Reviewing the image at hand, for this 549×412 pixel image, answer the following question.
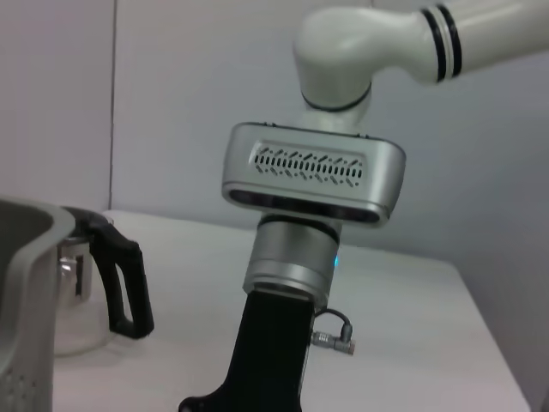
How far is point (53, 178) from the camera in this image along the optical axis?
2.324 ft

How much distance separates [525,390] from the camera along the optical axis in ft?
2.982

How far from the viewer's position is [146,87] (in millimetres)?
832

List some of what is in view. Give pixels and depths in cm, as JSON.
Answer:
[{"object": "black handle", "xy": [129, 283], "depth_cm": 46.4}]

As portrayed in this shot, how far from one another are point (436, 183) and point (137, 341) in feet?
1.744

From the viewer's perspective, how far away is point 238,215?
883 millimetres

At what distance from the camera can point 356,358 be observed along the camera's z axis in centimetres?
52.9

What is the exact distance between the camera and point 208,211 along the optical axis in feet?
2.907

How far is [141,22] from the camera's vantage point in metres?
0.804

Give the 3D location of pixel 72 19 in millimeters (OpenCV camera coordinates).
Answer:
(-260, -252, 699)

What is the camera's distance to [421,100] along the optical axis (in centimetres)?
79.8

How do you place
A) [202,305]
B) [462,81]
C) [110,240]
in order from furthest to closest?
[462,81] > [202,305] > [110,240]

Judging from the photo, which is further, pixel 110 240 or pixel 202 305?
pixel 202 305

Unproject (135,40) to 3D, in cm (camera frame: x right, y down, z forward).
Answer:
(-20.6, -26.1, 81.3)

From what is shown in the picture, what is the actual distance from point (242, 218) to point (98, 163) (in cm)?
24.7

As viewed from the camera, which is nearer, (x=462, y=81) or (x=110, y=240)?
(x=110, y=240)

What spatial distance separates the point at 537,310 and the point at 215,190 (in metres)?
0.566

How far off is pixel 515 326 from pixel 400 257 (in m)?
0.240
